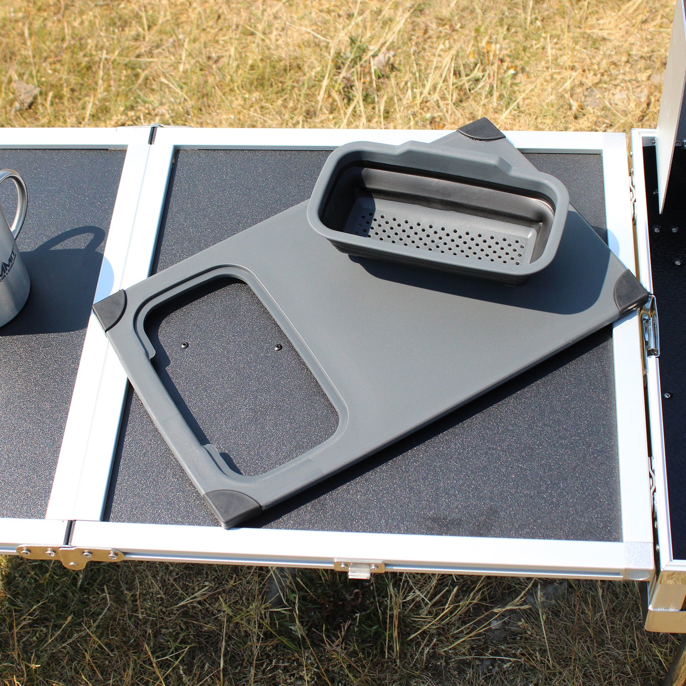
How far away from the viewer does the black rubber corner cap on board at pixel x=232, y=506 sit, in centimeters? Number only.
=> 75.7
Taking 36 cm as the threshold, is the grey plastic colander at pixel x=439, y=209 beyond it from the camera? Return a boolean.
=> true
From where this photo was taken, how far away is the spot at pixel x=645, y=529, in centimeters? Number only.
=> 76.6
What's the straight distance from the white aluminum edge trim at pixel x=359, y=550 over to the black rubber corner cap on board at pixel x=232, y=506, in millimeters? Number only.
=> 104
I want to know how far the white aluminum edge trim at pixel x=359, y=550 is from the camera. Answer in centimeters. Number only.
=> 76.9
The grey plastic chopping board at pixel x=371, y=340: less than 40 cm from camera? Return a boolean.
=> false
